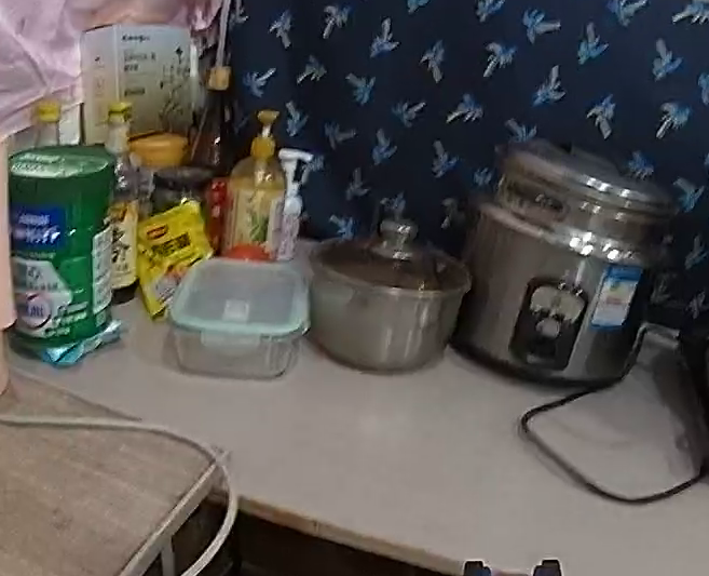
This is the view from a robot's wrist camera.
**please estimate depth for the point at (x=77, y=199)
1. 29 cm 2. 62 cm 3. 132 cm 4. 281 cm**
2

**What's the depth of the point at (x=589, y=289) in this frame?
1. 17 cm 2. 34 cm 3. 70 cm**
3

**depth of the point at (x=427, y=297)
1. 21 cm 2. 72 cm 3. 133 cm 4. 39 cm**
2

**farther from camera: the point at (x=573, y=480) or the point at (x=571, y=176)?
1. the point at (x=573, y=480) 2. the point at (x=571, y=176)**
2

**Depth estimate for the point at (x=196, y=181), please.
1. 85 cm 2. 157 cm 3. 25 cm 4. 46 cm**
1

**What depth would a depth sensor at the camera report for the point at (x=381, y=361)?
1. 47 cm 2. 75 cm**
2

